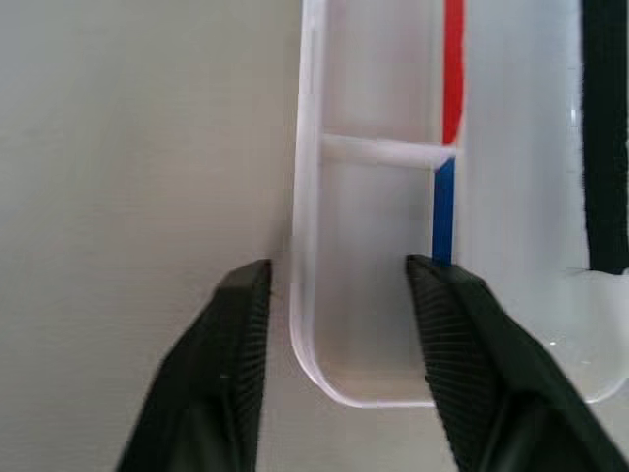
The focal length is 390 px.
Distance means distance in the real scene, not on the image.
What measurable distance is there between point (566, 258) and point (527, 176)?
1.04 inches

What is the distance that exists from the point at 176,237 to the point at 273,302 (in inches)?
1.18

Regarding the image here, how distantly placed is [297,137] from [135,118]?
0.043 metres

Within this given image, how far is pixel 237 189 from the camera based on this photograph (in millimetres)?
102

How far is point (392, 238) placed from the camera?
0.106 metres

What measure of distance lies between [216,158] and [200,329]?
0.048m

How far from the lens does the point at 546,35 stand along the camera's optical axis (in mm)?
117

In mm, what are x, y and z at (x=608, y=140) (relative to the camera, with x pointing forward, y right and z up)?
(116, 90, 28)

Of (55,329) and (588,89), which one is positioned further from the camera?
(588,89)

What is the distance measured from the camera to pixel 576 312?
11.1 centimetres

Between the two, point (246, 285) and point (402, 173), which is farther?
point (402, 173)

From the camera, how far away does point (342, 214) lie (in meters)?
0.105

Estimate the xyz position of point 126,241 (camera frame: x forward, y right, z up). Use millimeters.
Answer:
(99, -47, -2)

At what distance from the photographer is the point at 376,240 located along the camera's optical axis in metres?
0.105

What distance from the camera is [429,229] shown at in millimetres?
108

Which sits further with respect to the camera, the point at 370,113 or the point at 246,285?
the point at 370,113

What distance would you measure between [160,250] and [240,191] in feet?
0.083

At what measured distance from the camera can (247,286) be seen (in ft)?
0.284

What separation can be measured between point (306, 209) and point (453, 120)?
0.050 m

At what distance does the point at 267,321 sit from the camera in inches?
3.87

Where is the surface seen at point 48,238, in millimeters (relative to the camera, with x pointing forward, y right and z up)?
(97, -66, -1)
